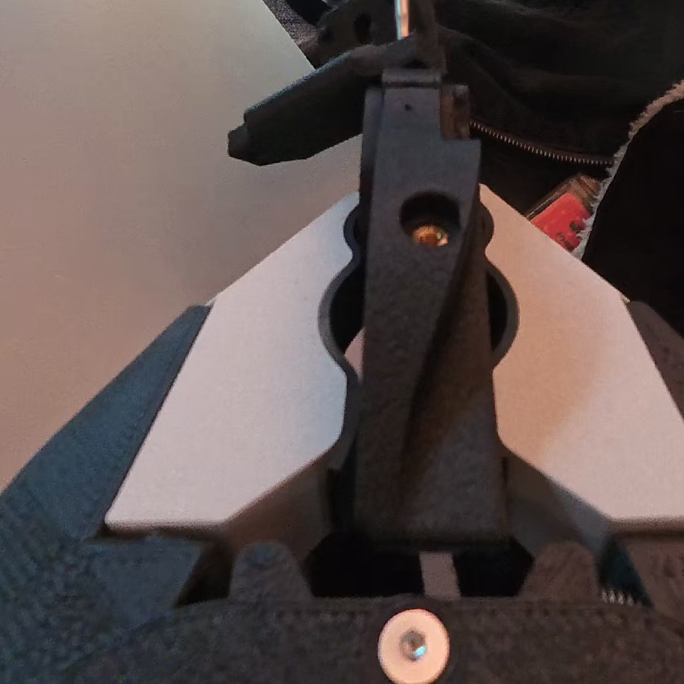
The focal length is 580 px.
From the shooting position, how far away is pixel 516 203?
31.6 centimetres

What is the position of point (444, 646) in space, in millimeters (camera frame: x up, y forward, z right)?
(-26, 56, 10)

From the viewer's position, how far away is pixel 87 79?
0.243m

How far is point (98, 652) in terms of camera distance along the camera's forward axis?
0.204 feet

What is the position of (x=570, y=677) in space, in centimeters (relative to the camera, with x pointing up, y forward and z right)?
(-2.7, 5.1, 1.9)

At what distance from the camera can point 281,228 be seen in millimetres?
236

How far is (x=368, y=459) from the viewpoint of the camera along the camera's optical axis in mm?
72

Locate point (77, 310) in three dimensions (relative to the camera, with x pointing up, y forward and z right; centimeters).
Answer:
(1.3, 19.4, -7.9)

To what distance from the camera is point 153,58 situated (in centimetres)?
26.2

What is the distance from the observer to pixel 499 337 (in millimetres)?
97

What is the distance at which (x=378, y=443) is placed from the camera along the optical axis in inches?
2.84

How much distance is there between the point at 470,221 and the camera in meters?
0.082
